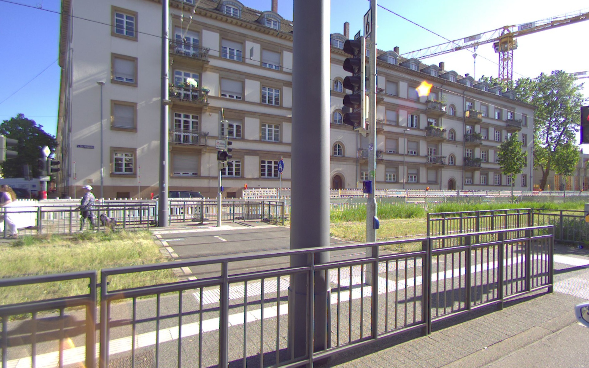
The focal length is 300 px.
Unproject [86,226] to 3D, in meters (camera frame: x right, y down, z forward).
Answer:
(-6.83, 1.27, 9.80)

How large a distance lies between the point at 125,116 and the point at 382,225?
19636 mm

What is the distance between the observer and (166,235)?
937 cm

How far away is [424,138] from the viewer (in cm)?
3745

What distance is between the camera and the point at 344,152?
103 ft

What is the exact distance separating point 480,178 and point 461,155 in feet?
20.2

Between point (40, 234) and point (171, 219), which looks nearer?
point (40, 234)

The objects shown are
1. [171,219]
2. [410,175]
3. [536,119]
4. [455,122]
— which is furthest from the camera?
[536,119]

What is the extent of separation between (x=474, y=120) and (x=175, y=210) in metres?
43.4

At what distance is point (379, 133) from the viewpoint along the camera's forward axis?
33.7 metres

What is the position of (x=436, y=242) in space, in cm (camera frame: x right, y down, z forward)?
(360, 139, 778)

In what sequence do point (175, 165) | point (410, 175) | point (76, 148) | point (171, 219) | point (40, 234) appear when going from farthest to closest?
point (410, 175), point (175, 165), point (76, 148), point (171, 219), point (40, 234)

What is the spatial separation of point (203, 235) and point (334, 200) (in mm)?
9132

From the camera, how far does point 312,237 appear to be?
9.19 m

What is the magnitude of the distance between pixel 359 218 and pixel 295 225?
4299 mm

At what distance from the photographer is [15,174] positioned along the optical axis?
1255 inches

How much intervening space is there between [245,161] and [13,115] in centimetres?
4301

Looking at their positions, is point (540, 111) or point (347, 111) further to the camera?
point (540, 111)

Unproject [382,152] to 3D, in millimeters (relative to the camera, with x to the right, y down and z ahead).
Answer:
(9636, -3647, 33981)

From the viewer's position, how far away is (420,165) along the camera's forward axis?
37.2m

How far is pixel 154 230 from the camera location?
10.2 meters

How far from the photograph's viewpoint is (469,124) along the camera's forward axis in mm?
42733

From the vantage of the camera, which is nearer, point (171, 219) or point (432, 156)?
point (171, 219)
